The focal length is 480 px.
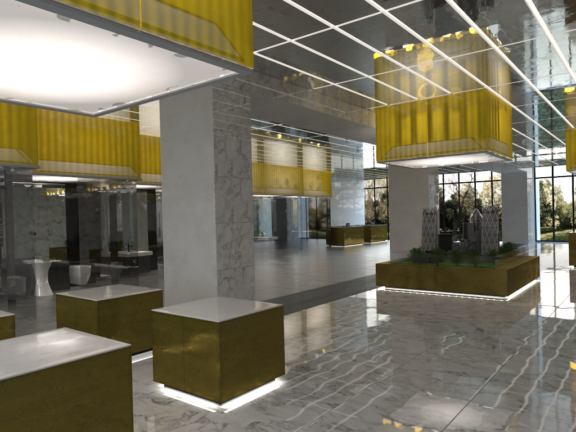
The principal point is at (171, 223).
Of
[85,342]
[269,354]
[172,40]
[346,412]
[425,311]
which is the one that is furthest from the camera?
[425,311]

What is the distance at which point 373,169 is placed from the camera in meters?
36.4

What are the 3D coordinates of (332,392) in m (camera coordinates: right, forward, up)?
(2.23, 6.70, -2.37)

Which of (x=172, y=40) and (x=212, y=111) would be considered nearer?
(x=172, y=40)

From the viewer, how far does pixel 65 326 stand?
8.70 meters

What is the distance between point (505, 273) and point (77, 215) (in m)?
14.0

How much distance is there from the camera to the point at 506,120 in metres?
15.2

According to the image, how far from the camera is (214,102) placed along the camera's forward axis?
10.2 m

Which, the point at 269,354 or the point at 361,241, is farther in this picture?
the point at 361,241

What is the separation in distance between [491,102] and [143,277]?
13664mm

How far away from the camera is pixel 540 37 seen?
9.53m

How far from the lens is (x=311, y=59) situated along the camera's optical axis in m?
10.5

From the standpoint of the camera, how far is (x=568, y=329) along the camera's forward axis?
989 centimetres

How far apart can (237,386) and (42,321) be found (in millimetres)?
6908

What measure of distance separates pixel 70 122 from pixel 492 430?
1282 centimetres

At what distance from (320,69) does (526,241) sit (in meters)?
34.0

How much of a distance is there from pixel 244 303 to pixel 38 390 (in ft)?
12.6

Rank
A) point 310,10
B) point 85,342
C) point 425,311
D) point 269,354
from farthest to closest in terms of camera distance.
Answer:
point 425,311 > point 310,10 > point 269,354 > point 85,342

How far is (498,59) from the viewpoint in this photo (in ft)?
35.5

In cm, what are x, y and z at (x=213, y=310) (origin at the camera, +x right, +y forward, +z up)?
(60, 690, -125)

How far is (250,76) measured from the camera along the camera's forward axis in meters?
11.1

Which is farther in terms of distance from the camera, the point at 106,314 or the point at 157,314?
the point at 106,314

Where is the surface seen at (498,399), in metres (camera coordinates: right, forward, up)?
(4.31, 6.34, -2.32)
